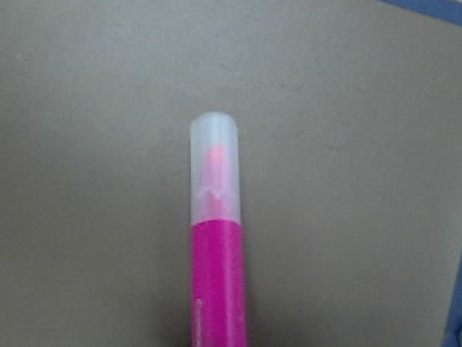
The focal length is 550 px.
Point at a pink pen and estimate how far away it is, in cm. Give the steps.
Location: (218, 322)
Edges: (192, 305), (244, 304)
Size in the image = sqrt((244 - 192)**2 + (305 - 304)**2) = 52 px
Actual size ~ 1.5 cm
Distance from the camera = focal length * actual size / size in the image = 550 * 1.5 / 52 = 15.9 cm
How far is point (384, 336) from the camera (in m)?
0.169
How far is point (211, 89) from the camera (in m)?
0.192
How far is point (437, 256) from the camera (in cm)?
17.7
